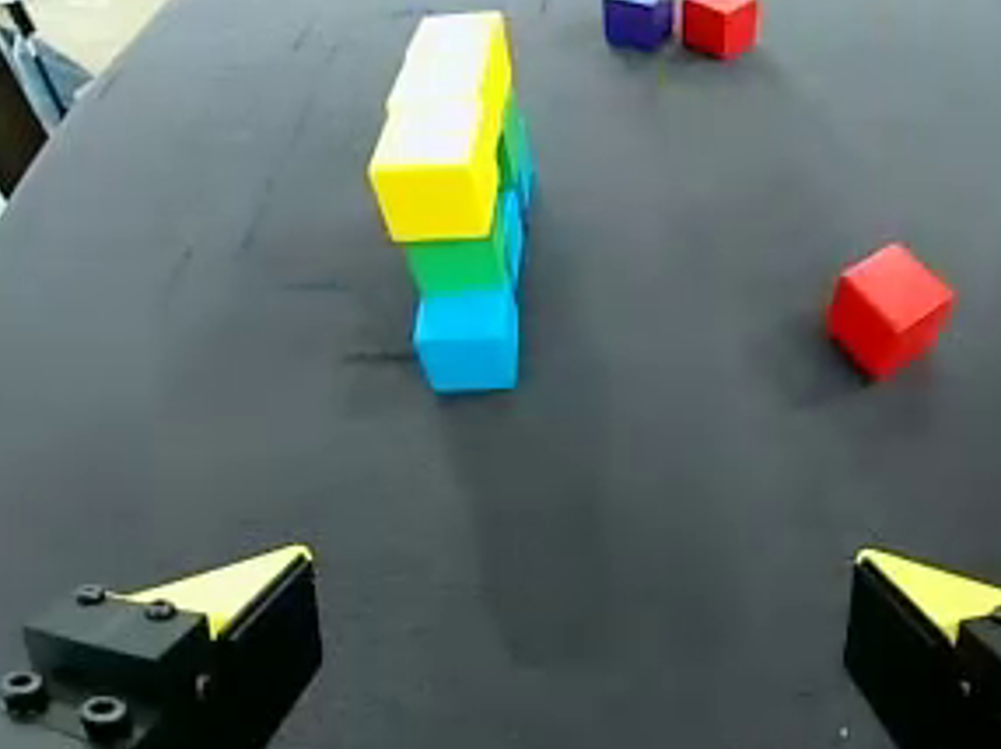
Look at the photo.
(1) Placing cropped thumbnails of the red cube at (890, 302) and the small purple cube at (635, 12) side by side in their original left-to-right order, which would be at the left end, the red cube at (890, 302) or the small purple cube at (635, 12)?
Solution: the small purple cube
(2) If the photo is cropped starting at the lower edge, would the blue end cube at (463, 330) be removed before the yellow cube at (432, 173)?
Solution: yes
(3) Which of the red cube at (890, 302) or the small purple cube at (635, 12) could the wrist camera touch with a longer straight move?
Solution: the small purple cube
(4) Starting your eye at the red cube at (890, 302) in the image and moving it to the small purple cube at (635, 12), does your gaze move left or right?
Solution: left
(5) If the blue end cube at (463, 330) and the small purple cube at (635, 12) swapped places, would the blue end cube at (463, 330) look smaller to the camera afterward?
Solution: yes
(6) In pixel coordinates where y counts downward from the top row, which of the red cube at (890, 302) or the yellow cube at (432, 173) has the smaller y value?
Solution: the yellow cube
